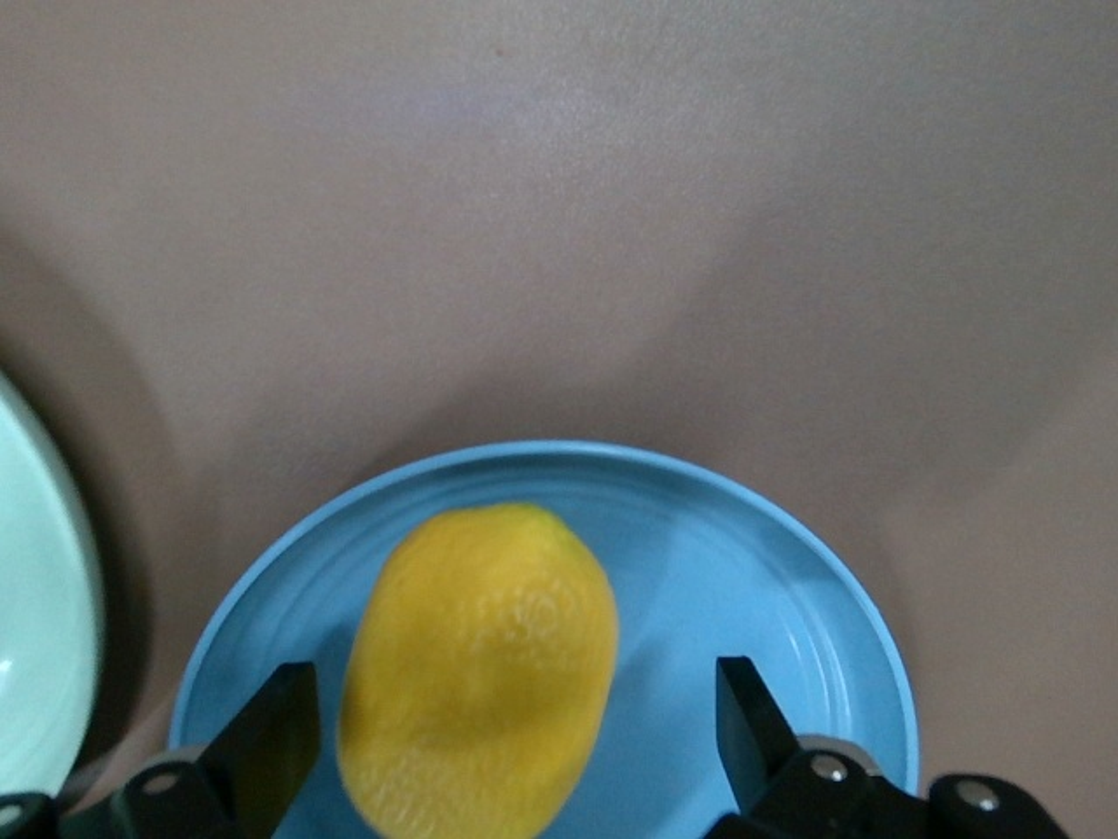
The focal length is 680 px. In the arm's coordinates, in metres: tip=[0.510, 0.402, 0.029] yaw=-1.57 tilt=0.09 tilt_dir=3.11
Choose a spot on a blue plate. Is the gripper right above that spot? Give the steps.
Blue plate: pixel (769, 579)
Spot straight below the gripper: (518, 668)
Error right in the picture: about 0.068 m
Error up in the picture: about 0.012 m
Picture right, in the arm's axes = (cos(yaw), sin(yaw)) = (cos(-1.57), sin(-1.57)) = (0.001, -1.000)
Picture up, in the arm's axes = (-sin(yaw), cos(yaw)) = (1.000, 0.001)
Move = error right * picture right + error up * picture up = 0.068 * (0.001, -1.000) + 0.012 * (1.000, 0.001) = (0.012, -0.068) m
Goal = tip + move = (0.510, 0.402) + (0.012, -0.068) = (0.522, 0.334) m
Length of the move = sqrt(0.012^2 + (-0.068)^2) = 0.069 m
Lined up (within 0.02 m)? 0.069 >= 0.02, so no
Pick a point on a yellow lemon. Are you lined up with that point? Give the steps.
Yellow lemon: pixel (476, 663)
Spot straight below the gripper: (518, 668)
Error right in the picture: about -0.006 m
Error up in the picture: about 0.017 m
Picture right, in the arm's axes = (cos(yaw), sin(yaw)) = (cos(-1.57), sin(-1.57)) = (0.001, -1.000)
Picture up, in the arm's axes = (-sin(yaw), cos(yaw)) = (1.000, 0.001)
Move = error right * picture right + error up * picture up = -0.006 * (0.001, -1.000) + 0.017 * (1.000, 0.001) = (0.017, 0.006) m
Goal = tip + move = (0.510, 0.402) + (0.017, 0.006) = (0.527, 0.408) m
Length of the move = sqrt(0.017^2 + 0.006^2) = 0.018 m
Lined up (within 0.02 m)? 0.018 < 0.02, so yes
